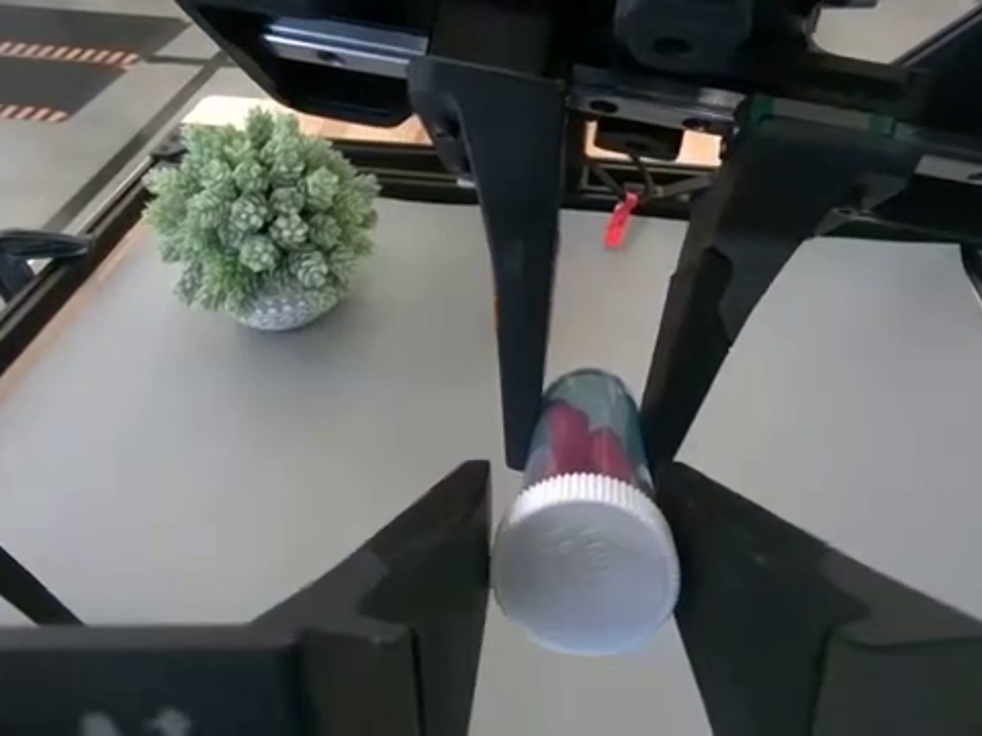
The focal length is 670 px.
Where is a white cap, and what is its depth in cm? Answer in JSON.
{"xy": [584, 555], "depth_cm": 8.8}
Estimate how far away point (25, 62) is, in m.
2.615
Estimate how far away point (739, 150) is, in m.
0.123
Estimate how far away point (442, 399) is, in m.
0.447
